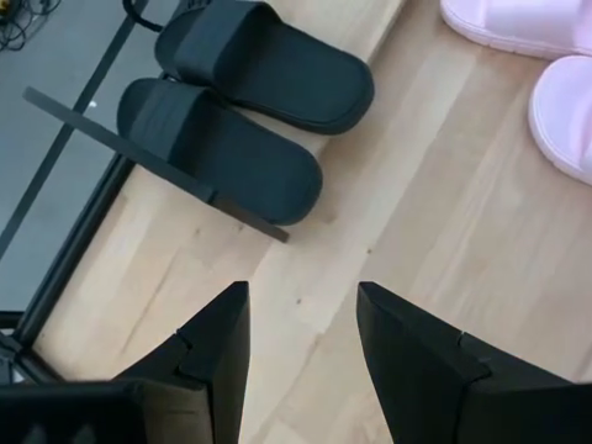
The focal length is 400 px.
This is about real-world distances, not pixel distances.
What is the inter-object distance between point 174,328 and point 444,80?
37.9 centimetres

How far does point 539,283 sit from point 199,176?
0.32 metres

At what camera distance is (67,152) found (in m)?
1.58

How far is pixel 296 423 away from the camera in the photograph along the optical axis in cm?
37.3

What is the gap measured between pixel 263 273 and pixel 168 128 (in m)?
0.17

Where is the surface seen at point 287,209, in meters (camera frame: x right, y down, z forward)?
(-0.008, -0.011, 0.352)

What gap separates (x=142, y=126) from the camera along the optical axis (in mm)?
376

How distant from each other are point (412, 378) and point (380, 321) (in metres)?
0.02

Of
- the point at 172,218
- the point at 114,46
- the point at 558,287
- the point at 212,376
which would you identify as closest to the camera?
the point at 212,376

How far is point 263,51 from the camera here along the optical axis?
38.4 cm

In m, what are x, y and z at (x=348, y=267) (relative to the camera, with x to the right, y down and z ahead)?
(0.050, 0.044, 0.394)

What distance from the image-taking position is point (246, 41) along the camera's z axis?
1.240 ft

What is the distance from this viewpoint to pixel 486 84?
39.6 centimetres

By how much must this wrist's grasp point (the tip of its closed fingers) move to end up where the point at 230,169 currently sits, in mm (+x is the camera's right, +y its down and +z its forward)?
(-66, -70, 269)

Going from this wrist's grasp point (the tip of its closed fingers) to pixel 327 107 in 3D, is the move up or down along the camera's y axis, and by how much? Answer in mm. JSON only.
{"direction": "up", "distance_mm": 122}

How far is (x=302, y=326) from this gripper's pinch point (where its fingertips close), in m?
0.29

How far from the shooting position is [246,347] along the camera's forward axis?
91 mm

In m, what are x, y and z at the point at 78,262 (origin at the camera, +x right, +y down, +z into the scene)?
(-0.267, 0.049, 0.470)

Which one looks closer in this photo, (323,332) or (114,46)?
(323,332)

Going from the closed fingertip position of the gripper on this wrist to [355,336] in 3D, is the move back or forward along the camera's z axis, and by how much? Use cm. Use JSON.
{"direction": "forward", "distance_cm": 26.9}

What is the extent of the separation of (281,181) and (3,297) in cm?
169.4

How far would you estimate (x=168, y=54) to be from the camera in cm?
40.3

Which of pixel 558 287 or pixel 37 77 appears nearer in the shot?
pixel 558 287

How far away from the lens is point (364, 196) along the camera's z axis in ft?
1.33

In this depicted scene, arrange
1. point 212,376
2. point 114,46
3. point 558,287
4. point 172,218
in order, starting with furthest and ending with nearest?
1. point 114,46
2. point 172,218
3. point 558,287
4. point 212,376

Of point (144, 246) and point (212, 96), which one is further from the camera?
point (144, 246)

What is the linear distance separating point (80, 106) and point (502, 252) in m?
1.72
